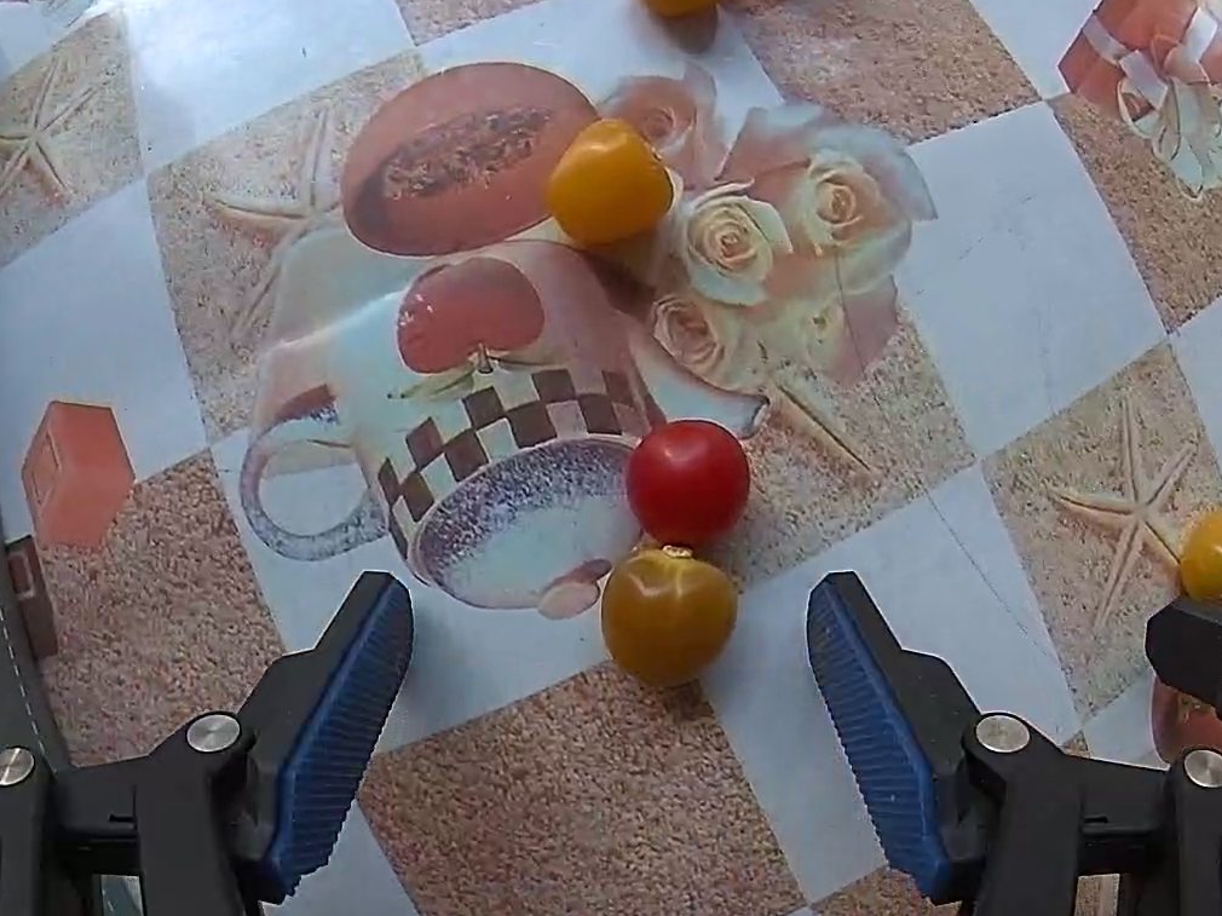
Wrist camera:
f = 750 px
From the red tomato at pixel 686,482 to the orange-yellow tomato at pixel 669,614 it is 20 millimeters.
The estimated width of the red tomato at pixel 686,482 is 19 millimeters.
The image puts the red tomato at pixel 686,482 at a depth of 112 millimeters.
The orange-yellow tomato at pixel 669,614 has a depth from the camera of 107 millimeters.
